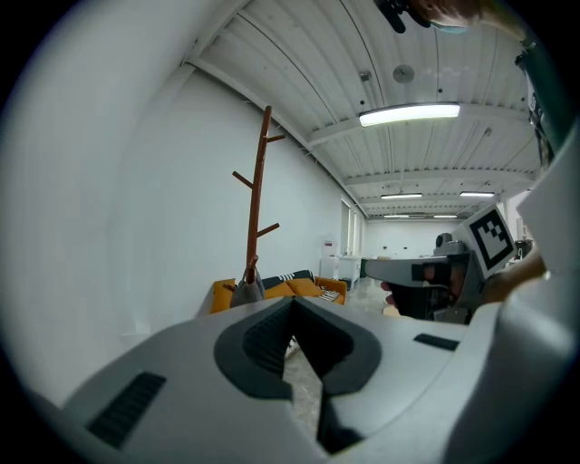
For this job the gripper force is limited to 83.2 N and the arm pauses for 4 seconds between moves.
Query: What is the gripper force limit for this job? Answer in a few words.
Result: 83.2 N
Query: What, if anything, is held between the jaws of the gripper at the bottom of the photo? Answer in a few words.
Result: Nothing that can be seen
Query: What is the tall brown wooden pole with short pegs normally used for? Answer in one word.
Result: Hanging
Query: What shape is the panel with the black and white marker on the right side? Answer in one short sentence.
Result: The panel is roughly square.
Query: Tell me how far into the scene the spot at <256, 209> sits, measured from the camera. Give it in cm. Number only.
Result: 46.6
Query: In terms of depth, which comes first from the camera: the surface at <298, 120> or the surface at <235, 298>?
Result: surface at <235, 298>
